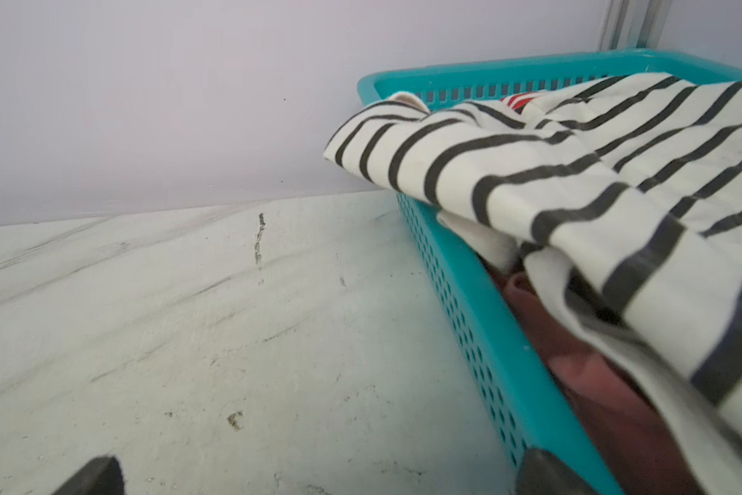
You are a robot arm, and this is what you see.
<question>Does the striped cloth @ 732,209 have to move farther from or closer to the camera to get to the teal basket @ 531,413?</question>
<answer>closer</answer>
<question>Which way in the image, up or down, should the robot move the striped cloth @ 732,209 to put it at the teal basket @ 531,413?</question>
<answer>down</answer>
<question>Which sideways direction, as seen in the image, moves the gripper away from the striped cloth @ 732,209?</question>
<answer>left</answer>
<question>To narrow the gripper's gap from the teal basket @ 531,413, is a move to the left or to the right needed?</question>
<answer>right</answer>
